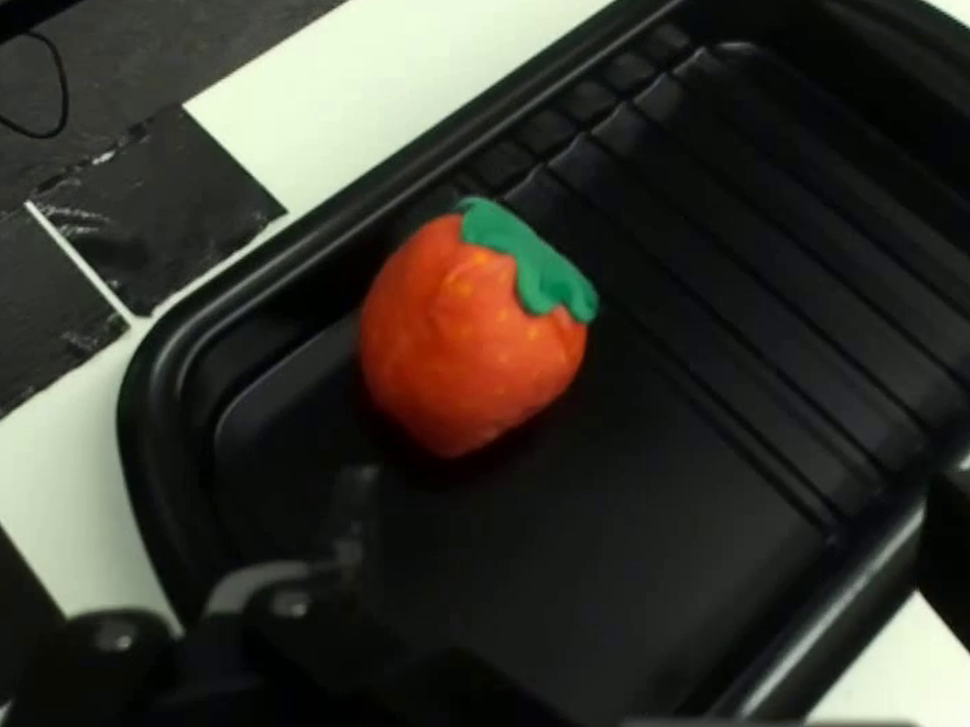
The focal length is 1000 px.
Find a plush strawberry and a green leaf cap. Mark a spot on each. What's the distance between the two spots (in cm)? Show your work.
Plush strawberry: at (470, 339), depth ≈ 20.9 cm
Green leaf cap: at (536, 263), depth ≈ 21.4 cm
Offset in the image plane ≈ 2.2 cm
Depth offset = 21.4 - 20.9 = 0.5 cm
Distance = √(offset in the image plane² + depth offset²) = √(2.2² + 0.5²) = 2.3 cm
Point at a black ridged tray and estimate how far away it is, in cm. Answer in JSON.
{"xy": [778, 276], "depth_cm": 26.9}
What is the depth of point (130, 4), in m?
1.268
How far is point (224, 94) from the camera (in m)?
0.289
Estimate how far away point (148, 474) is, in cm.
21.1
